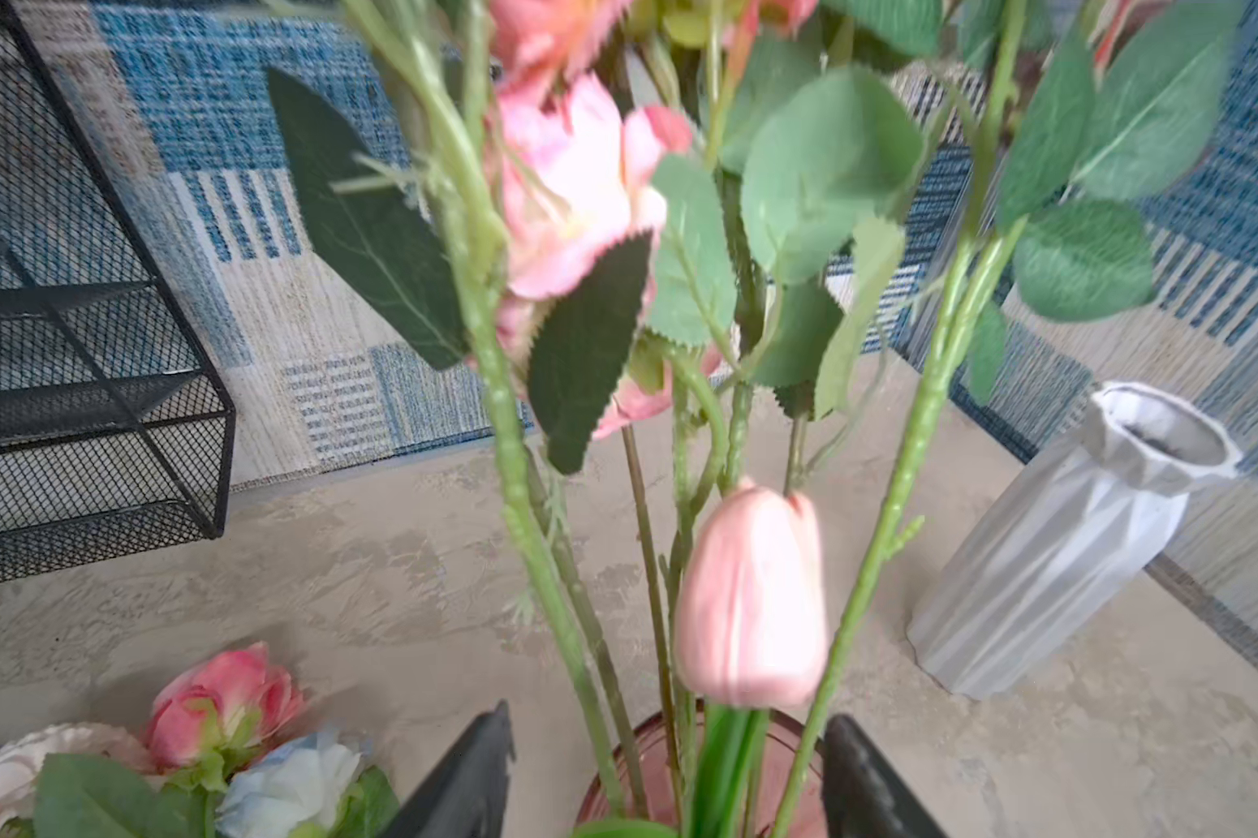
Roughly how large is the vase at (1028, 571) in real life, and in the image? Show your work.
True span ≈ 24.5 cm
Edges: (929, 673), (1192, 404)
Apparent span = √((1192 - 929)² + (673 - 404)²) = 376 px
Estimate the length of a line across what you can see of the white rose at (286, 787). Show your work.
True span ≈ 4.0 cm
Edges: (265, 756), (309, 820)
Apparent span = √((309 - 265)² + (820 - 756)²) = 78 px
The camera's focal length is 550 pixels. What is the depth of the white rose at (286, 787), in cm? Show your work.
Depth = focal length × true span / apparent span = 550 × 4.0 / 78 = 28.2 cm
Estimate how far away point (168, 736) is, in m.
0.316
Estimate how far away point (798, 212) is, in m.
0.119
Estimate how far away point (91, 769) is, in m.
0.277
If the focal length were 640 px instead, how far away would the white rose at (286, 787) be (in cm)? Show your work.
Depth = focal length × true span / apparent span = 640 × 4.0 / 78 = 32.8 cm
